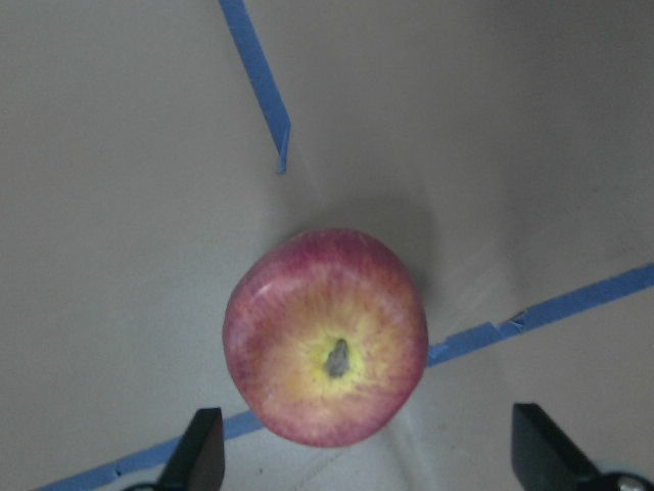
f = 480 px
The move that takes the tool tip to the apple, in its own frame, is 1.3 centimeters left, 2.9 centimeters up and 1.0 centimeters back.
